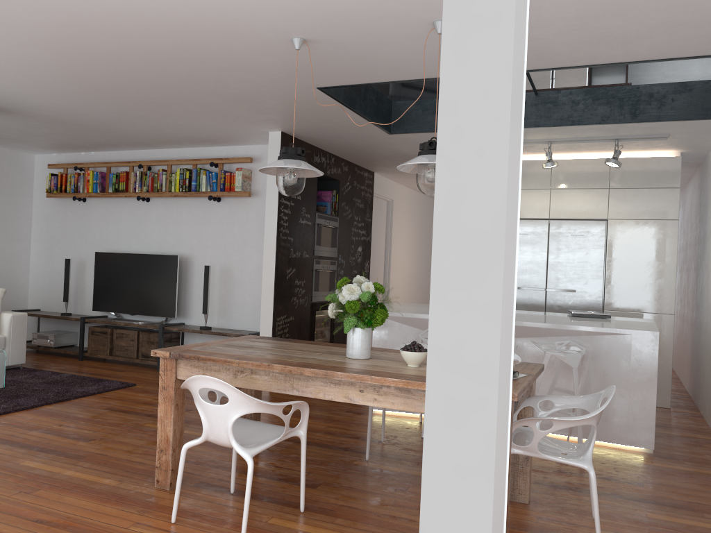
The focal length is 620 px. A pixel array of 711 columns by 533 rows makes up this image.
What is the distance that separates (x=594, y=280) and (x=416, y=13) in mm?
4041

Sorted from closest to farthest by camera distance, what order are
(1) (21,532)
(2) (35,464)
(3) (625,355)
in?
(1) (21,532) → (2) (35,464) → (3) (625,355)

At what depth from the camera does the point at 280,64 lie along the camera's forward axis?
3.98 metres

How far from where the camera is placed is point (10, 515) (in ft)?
9.31

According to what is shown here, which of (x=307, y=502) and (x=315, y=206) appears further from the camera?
(x=315, y=206)

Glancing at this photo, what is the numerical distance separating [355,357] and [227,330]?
145 inches

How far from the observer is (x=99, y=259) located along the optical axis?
7287mm

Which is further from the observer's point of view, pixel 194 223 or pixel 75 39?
pixel 194 223

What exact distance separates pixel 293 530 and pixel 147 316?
4.95 m

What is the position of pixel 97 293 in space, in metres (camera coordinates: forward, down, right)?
(7.29, 0.32, -3.05)

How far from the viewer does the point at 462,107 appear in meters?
0.74

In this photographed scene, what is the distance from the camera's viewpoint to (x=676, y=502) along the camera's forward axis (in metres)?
3.41

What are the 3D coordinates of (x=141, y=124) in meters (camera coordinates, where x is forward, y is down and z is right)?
(5.93, -1.37, -2.06)

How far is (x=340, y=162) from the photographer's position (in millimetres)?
7212

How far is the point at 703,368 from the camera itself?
19.1ft

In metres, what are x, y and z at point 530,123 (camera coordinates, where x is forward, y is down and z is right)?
(5.32, -1.24, 1.51)

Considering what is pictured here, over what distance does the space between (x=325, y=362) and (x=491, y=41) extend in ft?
8.21

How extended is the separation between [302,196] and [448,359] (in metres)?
5.75

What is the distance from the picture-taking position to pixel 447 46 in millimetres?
746

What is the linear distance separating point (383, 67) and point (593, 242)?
3.37m

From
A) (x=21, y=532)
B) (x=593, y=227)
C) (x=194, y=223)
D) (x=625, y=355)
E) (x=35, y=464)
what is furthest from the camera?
(x=194, y=223)

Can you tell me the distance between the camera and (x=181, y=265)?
23.1ft

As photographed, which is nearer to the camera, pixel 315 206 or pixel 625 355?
pixel 625 355
